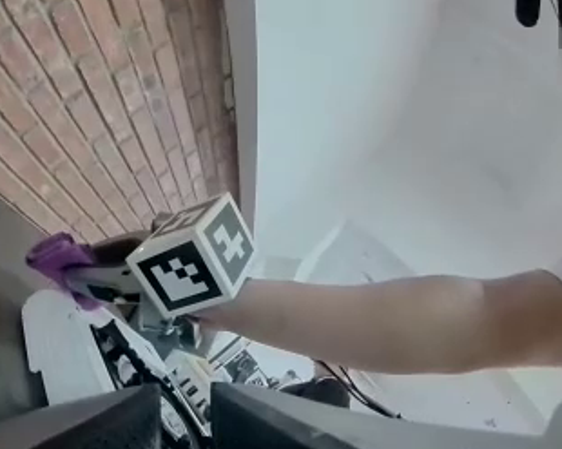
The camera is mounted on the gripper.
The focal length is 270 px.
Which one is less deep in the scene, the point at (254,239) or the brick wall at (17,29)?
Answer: The nearer to the camera, of the point at (254,239) and the brick wall at (17,29), is the brick wall at (17,29).
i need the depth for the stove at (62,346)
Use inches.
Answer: From where the picture was taken, the stove at (62,346) is about 7.8 inches away.
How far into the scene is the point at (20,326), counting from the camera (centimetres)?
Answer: The point at (20,326) has a depth from the camera of 21.6 centimetres.
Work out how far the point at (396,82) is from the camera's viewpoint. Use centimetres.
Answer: In this image, the depth of the point at (396,82) is roughly 169.1 centimetres.
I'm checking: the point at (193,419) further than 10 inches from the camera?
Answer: Yes
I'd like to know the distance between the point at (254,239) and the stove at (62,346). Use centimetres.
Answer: From the point at (254,239) to the stove at (62,346) it is 127.6 centimetres.
